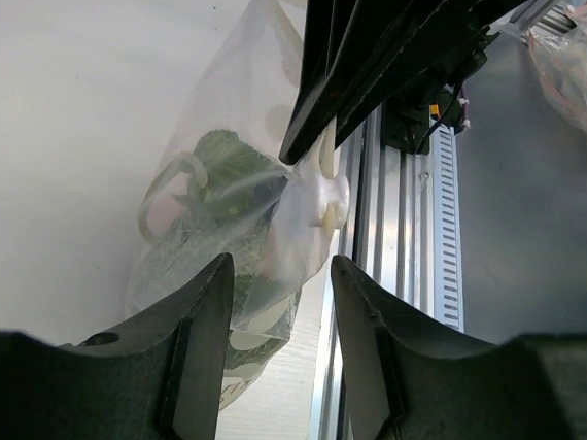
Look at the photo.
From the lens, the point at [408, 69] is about 4.9 inches away.
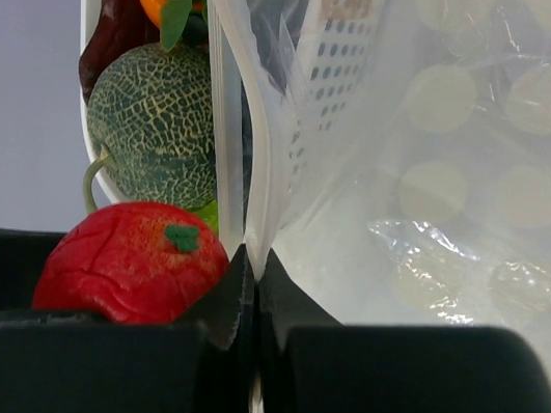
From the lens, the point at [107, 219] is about 5.0 inches away.
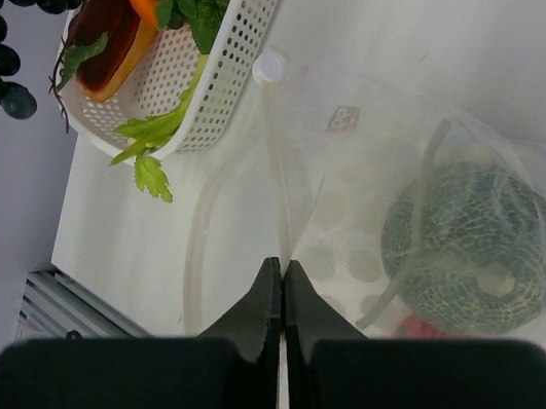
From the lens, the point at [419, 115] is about 14.4 inches away.
